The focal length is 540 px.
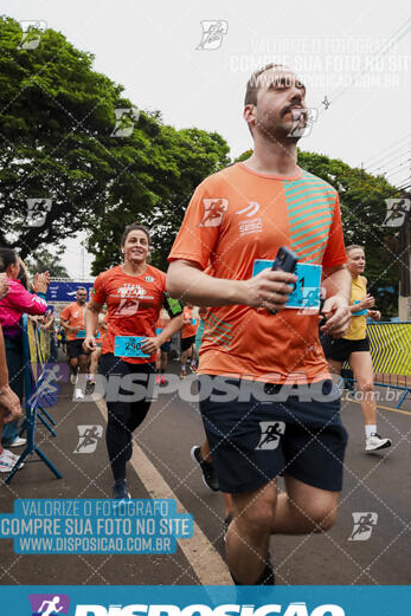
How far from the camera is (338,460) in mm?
1997

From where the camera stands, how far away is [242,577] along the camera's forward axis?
2007 mm

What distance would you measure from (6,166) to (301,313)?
17.6 meters

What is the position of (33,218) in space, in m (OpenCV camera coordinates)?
(-6.47, -3.38, 20.39)

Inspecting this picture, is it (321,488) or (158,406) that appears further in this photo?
(158,406)

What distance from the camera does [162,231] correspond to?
28.1 m

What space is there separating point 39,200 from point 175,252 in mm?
18327

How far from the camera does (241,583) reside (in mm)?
2027

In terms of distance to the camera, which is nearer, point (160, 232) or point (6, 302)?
point (6, 302)

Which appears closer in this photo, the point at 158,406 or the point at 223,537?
the point at 223,537

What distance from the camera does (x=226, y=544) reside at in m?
2.05

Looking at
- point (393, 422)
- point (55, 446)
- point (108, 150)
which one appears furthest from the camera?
point (108, 150)

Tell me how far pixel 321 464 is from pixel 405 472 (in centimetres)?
305

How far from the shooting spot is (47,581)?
2.63 m

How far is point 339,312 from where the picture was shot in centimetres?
201

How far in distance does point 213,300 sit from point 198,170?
23842 millimetres

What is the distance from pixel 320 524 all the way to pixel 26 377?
286 centimetres

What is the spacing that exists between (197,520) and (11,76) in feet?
56.0

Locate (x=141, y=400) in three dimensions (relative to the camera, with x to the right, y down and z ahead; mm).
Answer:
(-455, 657, 3807)

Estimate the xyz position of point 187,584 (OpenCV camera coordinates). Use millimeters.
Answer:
(-86, 1340, 2562)

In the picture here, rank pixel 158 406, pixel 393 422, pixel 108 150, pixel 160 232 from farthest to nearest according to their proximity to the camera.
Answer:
pixel 160 232
pixel 108 150
pixel 158 406
pixel 393 422

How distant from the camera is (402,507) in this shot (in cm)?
370

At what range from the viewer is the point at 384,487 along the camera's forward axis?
4.17m
